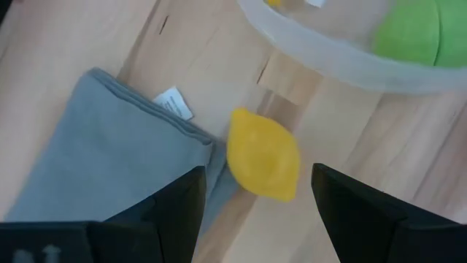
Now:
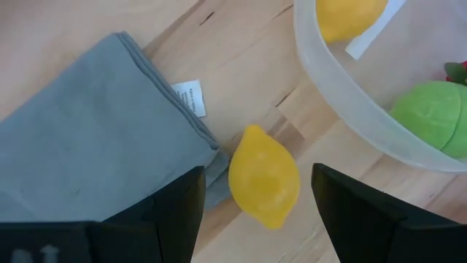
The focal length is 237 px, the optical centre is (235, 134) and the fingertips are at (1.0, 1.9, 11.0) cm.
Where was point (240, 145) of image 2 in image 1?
[230, 132]
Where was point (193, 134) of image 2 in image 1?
[183, 138]
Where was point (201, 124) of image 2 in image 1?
[189, 126]
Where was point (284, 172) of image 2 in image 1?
[280, 145]
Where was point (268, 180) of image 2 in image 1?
[266, 156]
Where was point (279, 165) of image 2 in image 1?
[273, 140]
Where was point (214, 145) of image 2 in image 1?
[207, 141]
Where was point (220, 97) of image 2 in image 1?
[201, 94]
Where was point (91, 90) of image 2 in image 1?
[85, 130]
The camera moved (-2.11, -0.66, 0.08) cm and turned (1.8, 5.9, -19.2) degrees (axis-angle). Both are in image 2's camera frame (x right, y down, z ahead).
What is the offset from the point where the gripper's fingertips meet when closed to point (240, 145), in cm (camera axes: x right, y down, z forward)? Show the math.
Match in image 1: (230, 132)
Lens distortion: small
Without the rotation = (230, 132) rotated by (-1.8, -5.9, 19.2) degrees = (206, 134)
Parallax in x = 206 - 240 = -34 px
Pixels from centre = 206 - 235 = -29 px
Depth = (focal length * move right - pixels from centre * move ahead) / parallax = (237 * (-2.11) - (-29) * 0.08) / (-34) = (-500.07 - (-2.32)) / (-34) = -497.75 / (-34) = 14.6 cm
Right of the camera = (x - centre x) * depth / focal length = (240 - 235) * 14.6 / 237 = 0.3 cm
Down from the camera = (y - centre y) * depth / focal length = (145 - 134) * 14.6 / 237 = 0.7 cm
Offset = (right, down, depth) - fingertips = (0.3, 0.7, 14.6) - (1.0, 1.9, 11.0) = (-0.7, -1.2, 3.6) cm
Would closing now pinch that exact spot? no
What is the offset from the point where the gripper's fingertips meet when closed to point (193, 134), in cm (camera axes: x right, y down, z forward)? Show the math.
Match in image 1: (183, 138)
Lens distortion: small
Without the rotation = (183, 138) rotated by (-1.8, -5.9, 19.2) degrees = (158, 124)
Parallax in x = 158 - 193 = -35 px
Pixels from centre = 158 - 235 = -77 px
Depth = (focal length * move right - pixels from centre * move ahead) / parallax = (237 * (-2.11) - (-77) * 0.08) / (-35) = (-500.07 - (-6.16)) / (-35) = -493.91 / (-35) = 14.1 cm
Right of the camera = (x - centre x) * depth / focal length = (193 - 235) * 14.1 / 237 = -2.5 cm
Down from the camera = (y - centre y) * depth / focal length = (134 - 134) * 14.1 / 237 = 0.0 cm
Offset = (right, down, depth) - fingertips = (-2.5, 0.0, 14.1) - (1.0, 1.9, 11.0) = (-3.5, -1.9, 3.1) cm
Would closing now pinch that exact spot? no
